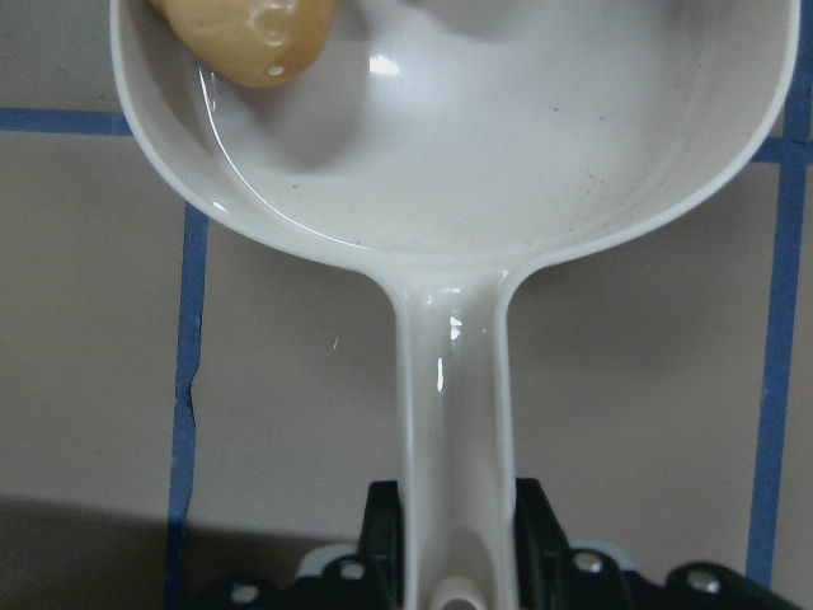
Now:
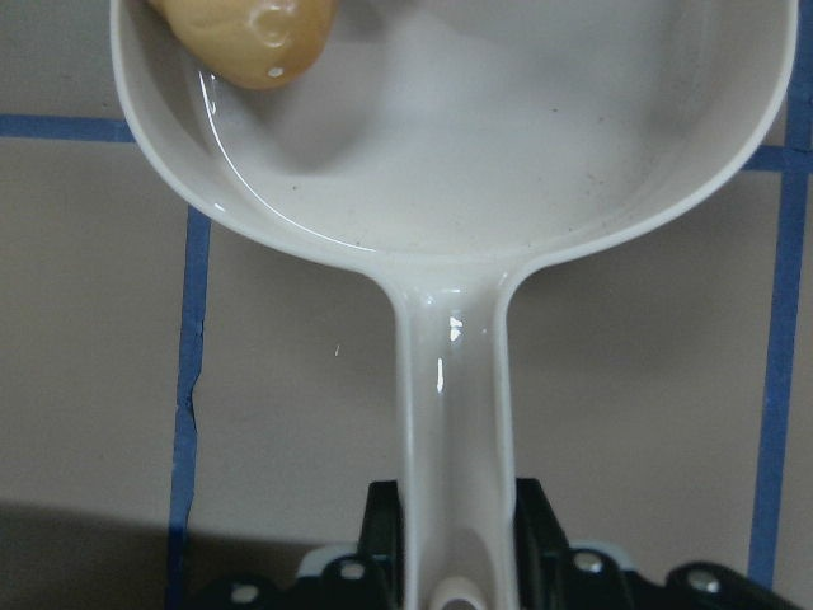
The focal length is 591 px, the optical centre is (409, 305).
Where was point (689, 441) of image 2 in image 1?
[687, 433]
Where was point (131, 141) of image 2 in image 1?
[128, 136]
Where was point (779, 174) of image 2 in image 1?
[777, 166]
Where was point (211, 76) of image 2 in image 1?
[211, 74]
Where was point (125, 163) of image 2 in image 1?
[122, 156]
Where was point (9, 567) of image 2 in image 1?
[8, 561]
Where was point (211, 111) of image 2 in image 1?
[211, 109]
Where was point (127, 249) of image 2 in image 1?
[125, 243]
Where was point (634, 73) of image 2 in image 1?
[632, 64]
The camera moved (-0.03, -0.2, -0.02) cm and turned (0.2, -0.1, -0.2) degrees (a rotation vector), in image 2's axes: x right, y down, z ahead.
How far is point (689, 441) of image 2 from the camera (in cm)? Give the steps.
Match in image 1: (687, 433)
Lens distortion: small
Without the rotation = (687, 433) rotated by (-0.2, 0.1, 0.2) degrees = (688, 436)
Parallax in y = 436 − 441 = -5 px, too small to triangulate
Depth ≈ 23.6 cm
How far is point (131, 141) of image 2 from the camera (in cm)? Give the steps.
Match in image 1: (128, 136)
Lens distortion: small
Without the rotation = (128, 136) rotated by (-0.2, 0.1, 0.2) degrees = (130, 137)
Parallax in y = 137 − 141 = -4 px, too small to triangulate
Depth ≈ 25.3 cm
